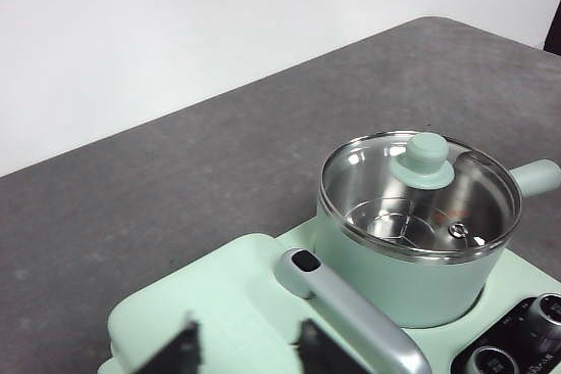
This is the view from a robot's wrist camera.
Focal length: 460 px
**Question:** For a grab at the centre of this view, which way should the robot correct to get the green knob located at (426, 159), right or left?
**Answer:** right

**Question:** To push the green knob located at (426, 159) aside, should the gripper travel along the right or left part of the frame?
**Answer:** right

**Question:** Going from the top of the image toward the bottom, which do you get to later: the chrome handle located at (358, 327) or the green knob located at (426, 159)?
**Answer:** the chrome handle

